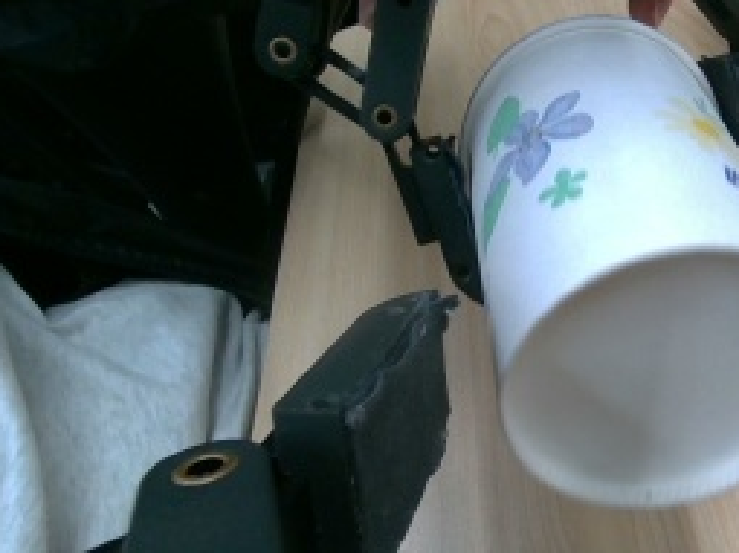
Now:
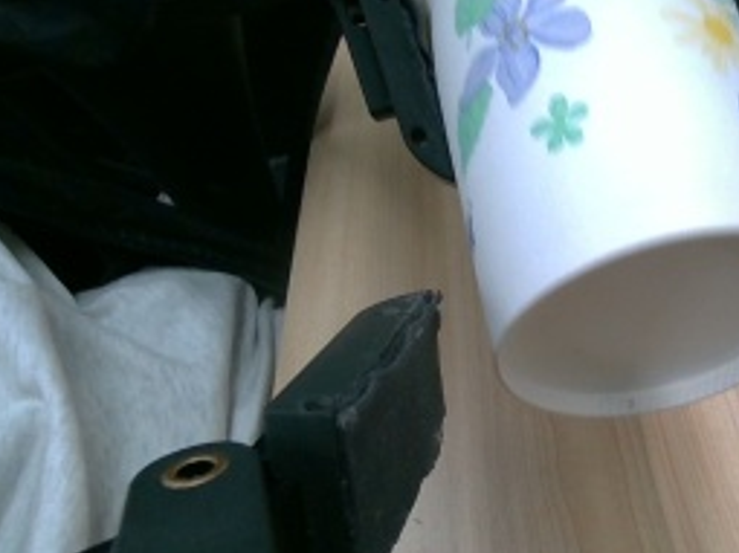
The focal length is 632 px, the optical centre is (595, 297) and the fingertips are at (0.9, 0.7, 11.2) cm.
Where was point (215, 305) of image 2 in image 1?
[196, 320]
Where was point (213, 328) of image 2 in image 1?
[192, 345]
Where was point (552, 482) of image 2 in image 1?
[551, 513]
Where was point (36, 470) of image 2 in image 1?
out of view
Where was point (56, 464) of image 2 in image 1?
[11, 500]
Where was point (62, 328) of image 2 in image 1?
[28, 346]
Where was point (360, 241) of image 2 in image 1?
[349, 251]
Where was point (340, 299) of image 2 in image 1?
[328, 312]
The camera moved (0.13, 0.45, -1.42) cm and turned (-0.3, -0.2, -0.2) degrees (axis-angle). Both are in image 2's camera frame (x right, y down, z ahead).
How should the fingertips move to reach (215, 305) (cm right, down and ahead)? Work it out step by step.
Same point in image 1: (196, 320)
Lens distortion: small
Corrected for the turn = (196, 320) rotated by (0.3, 0.2, 0.2) degrees = (199, 315)
Shift in x = 199 - 215 = -16 px
Pixels from centre = 199 - 595 = -396 px
Depth = (focal length * move right - pixels from centre * move ahead) / shift = (632 * 0.13 - (-396) * (-1.42)) / (-16) = (82.16 - 562.32) / (-16) = -480.16 / (-16) = 30.0 cm
Right of the camera ≈ -18.2 cm
Down from the camera ≈ 0.4 cm
From the fingertips = (right, down, depth) - fingertips = (-18.2, 0.4, 30.0) - (0.9, 0.7, 11.2) = (-19.1, -0.3, 18.8) cm
Would closing now pinch that exact spot? no
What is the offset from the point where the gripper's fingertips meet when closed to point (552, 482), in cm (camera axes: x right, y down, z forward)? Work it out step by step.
Same point in image 1: (551, 513)
Lens distortion: small
Corrected for the turn = (551, 513) rotated by (0.3, 0.2, 0.2) degrees = (553, 509)
Shift in y = 509 - 482 = 27 px
Pixels from centre = 509 - 297 = 212 px
Depth = (focal length * move down - pixels from centre * move ahead) / shift = (632 * 0.45 - 212 * (-1.42)) / 27 = (284.4 - (-301.04)) / 27 = 585.44 / 27 = 21.7 cm
Right of the camera = (x - centre x) * depth / focal length = (552 - 595) * 21.7 / 632 = -1.5 cm
Down from the camera = (y - centre y) * depth / focal length = (482 - 297) * 21.7 / 632 = 6.4 cm
From the fingertips = (right, down, depth) - fingertips = (-1.5, 6.4, 21.7) - (0.9, 0.7, 11.2) = (-2.4, 5.7, 10.5) cm
Would closing now pinch that exact spot? no
